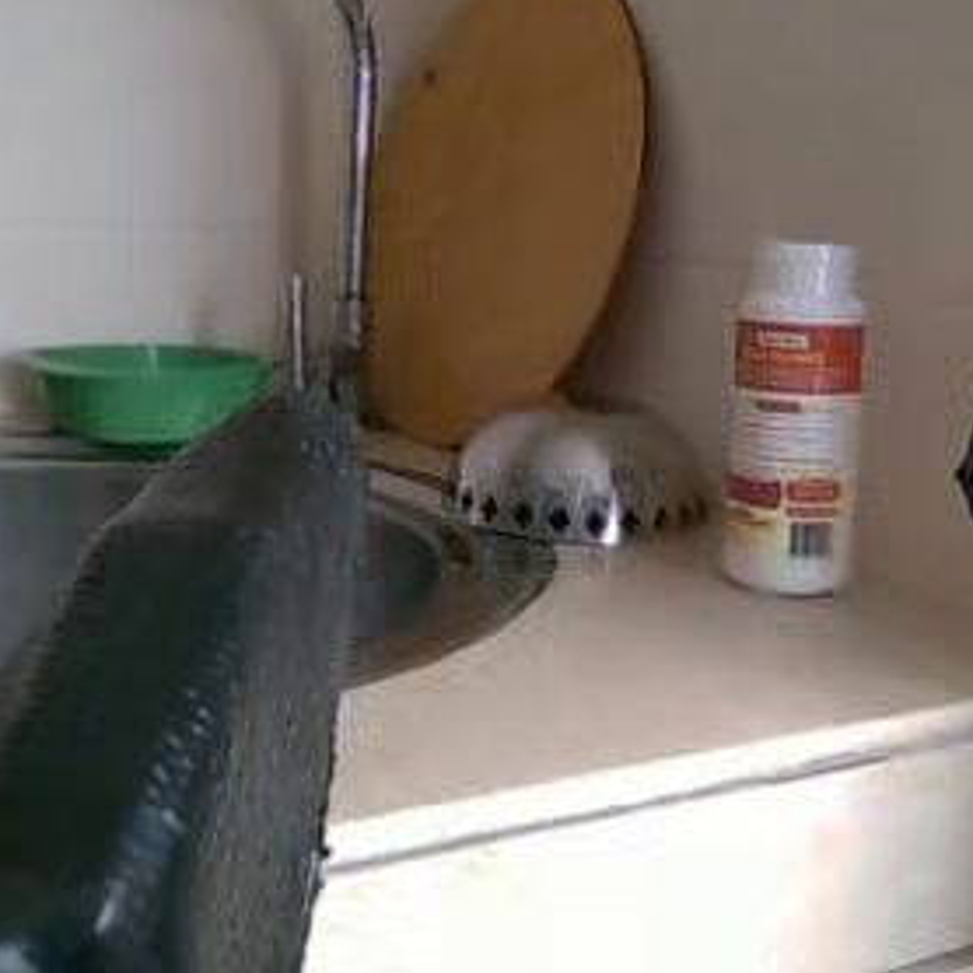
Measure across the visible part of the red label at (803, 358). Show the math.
Real size: about 4.7 cm
Opposite edges: (736, 358), (862, 358)
Apparent size = 862 - 736 = 126 px
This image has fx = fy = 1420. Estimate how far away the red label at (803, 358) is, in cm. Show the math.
Distance from the camera = focal length * real size / apparent size = 1420 * 4.7 / 126 = 53.0 cm
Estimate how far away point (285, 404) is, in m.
0.091
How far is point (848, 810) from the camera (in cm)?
39.1
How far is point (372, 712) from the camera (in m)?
0.377
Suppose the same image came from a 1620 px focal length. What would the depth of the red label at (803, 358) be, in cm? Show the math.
Distance from the camera = focal length * real size / apparent size = 1620 * 4.7 / 126 = 60.4 cm
